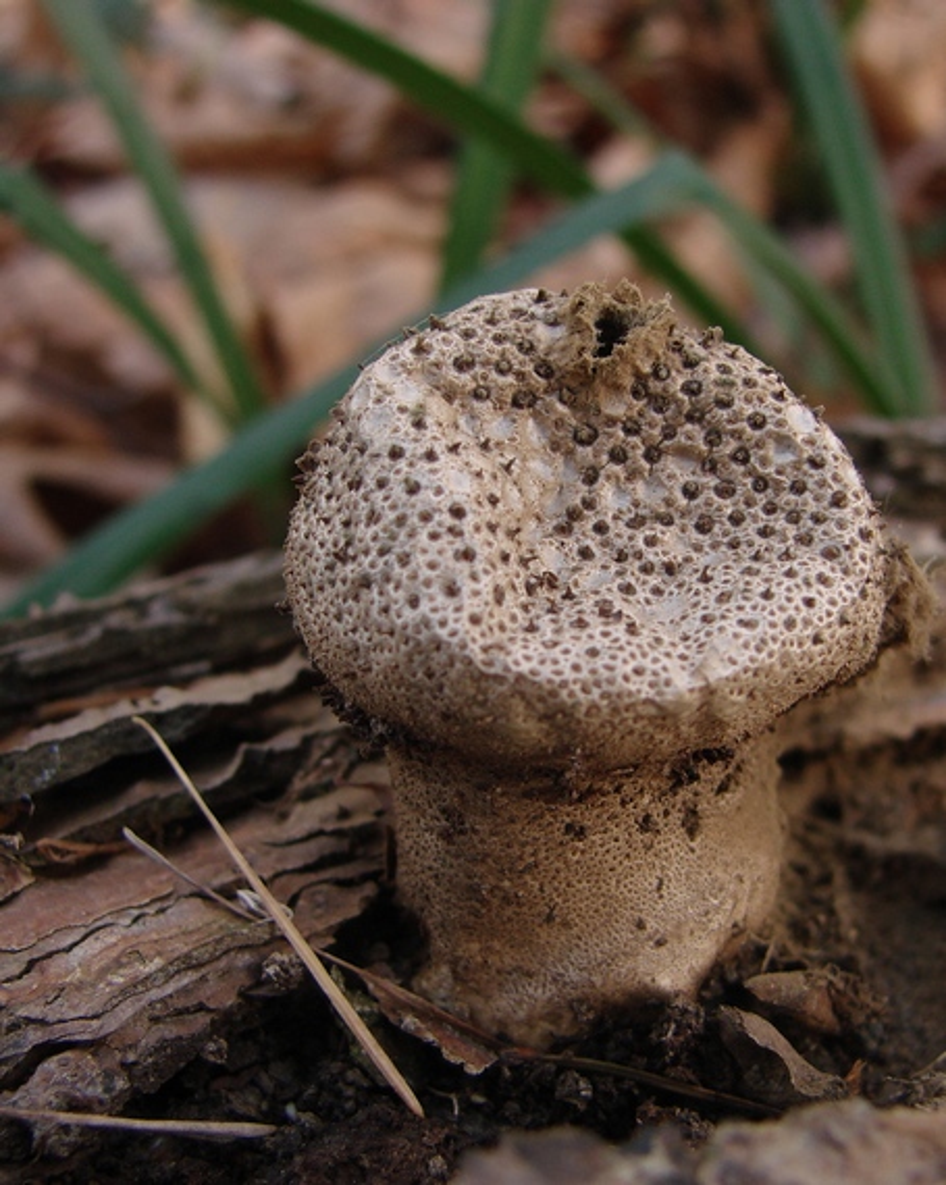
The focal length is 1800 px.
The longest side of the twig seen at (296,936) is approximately 0.03 m.
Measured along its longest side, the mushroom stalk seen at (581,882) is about 0.03 m.
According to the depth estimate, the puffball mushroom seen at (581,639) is 0.11 m from the camera.
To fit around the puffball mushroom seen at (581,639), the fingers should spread 0.04 m.
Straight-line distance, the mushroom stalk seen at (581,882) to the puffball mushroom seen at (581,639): 0.02 m.
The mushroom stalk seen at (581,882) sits 0.12 m from the camera.
